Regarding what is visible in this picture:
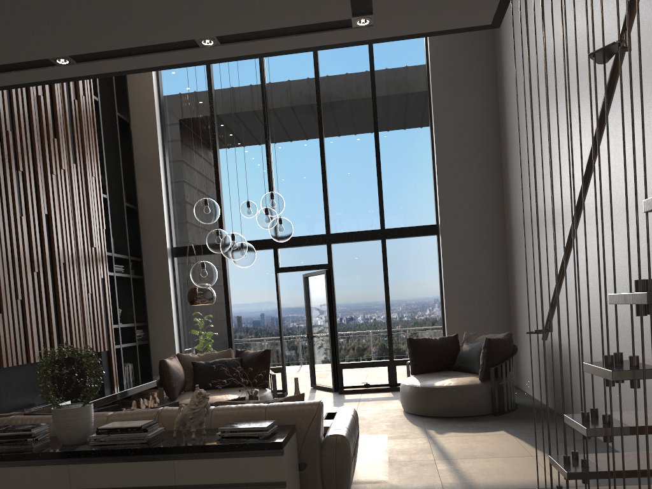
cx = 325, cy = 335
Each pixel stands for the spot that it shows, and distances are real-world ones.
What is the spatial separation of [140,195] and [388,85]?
14.0 feet

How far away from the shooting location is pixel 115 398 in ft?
23.3

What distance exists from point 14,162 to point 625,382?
6.10 metres

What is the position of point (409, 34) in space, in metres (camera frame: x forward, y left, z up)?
(2.71, -0.41, 1.46)

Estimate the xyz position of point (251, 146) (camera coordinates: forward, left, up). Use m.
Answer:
(8.91, 1.20, 3.02)

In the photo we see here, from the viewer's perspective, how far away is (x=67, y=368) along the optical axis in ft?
22.8

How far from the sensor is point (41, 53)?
2.64m

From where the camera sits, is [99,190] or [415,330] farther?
[415,330]

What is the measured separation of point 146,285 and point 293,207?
8.75 feet

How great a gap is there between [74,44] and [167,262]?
6461 mm

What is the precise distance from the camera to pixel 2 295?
17.6 feet

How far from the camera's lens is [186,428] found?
10.7 feet

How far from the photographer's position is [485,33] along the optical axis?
817 cm

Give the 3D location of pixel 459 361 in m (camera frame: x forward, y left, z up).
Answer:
(7.16, -1.71, -0.34)

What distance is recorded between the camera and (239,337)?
9103 millimetres

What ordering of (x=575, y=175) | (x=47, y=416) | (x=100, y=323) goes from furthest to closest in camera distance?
(x=100, y=323), (x=575, y=175), (x=47, y=416)

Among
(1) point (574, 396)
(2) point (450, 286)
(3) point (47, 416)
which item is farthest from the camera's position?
(2) point (450, 286)

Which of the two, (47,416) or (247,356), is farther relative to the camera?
(247,356)

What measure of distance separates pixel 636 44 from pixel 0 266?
5643 mm

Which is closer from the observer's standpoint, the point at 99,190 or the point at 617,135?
the point at 617,135

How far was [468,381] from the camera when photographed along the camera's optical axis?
6.39 m

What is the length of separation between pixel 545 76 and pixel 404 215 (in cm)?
663

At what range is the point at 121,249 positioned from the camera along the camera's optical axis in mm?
8459
